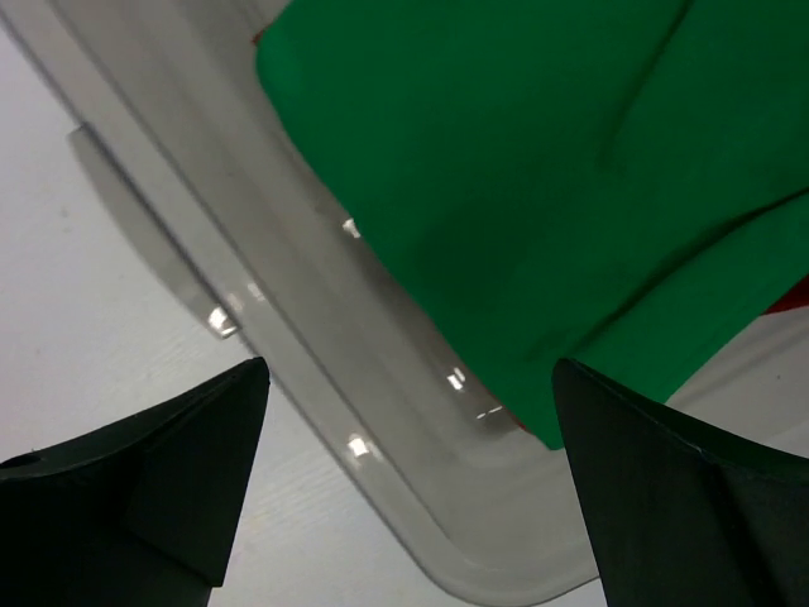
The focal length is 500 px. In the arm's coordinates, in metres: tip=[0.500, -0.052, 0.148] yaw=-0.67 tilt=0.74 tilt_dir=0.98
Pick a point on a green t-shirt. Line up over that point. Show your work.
Green t-shirt: at (574, 173)
Where the gripper would land: (422, 329)
Error right in the image: about 0.061 m
Error up in the image: about 0.066 m
Image right, in the arm's axes = (cos(yaw), sin(yaw)) = (cos(-0.67), sin(-0.67)) = (0.784, -0.621)
Image up, in the arm's axes = (-sin(yaw), cos(yaw)) = (0.621, 0.784)
Move = error right * image right + error up * image up = 0.061 * (0.784, -0.621) + 0.066 * (0.621, 0.784) = (0.089, 0.014) m
Target = tip + move = (0.500, -0.052) + (0.089, 0.014) = (0.589, -0.038) m
Length of the move = sqrt(0.089^2 + 0.014^2) = 0.090 m
Lined up already (within 0.02 m)? 0.090 >= 0.02, so no
